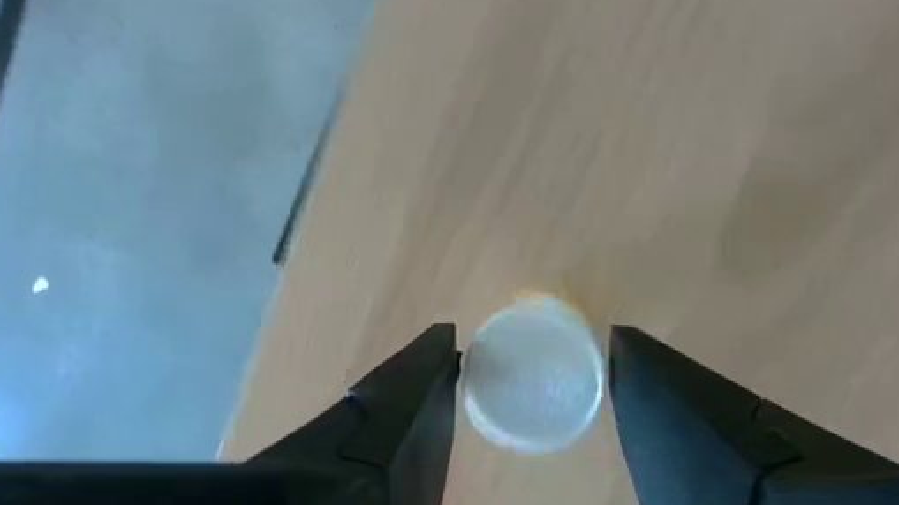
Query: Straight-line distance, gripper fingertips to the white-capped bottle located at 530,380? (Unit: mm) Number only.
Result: 14
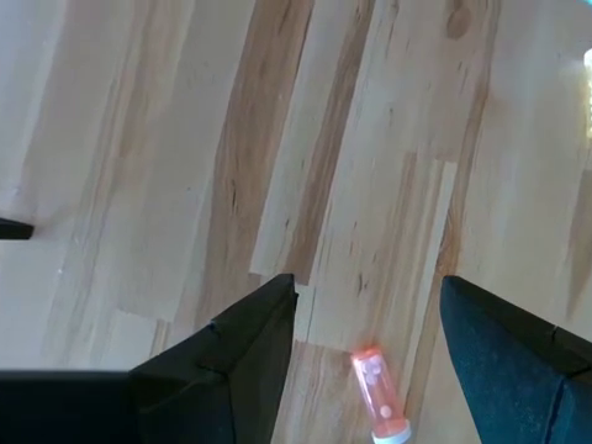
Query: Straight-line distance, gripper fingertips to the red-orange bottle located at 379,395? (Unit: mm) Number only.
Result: 207
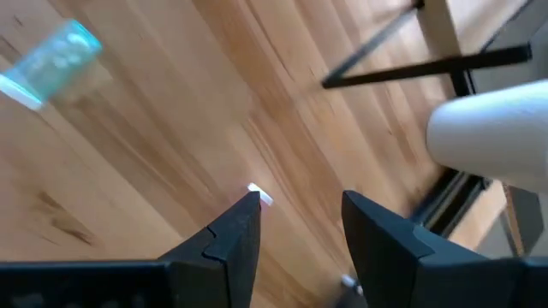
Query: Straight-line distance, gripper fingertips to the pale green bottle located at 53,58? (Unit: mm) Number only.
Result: 206
